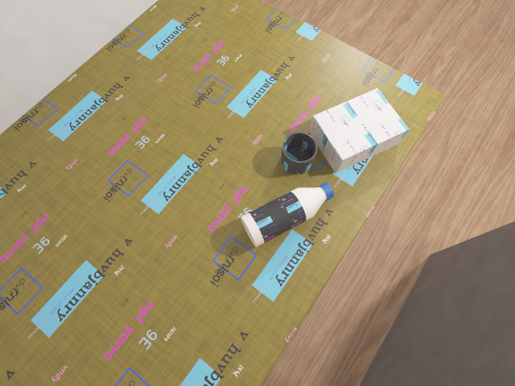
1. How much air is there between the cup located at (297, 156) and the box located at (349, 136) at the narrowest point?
0.8 in.
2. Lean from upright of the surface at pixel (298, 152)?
89°.
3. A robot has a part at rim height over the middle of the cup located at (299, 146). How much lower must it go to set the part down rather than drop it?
1.9 in.
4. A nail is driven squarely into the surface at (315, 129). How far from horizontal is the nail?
1°.
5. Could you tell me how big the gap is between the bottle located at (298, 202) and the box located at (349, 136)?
1.7 in.
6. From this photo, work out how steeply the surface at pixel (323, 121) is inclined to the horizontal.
1°.
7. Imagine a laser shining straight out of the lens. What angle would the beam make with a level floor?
69°.
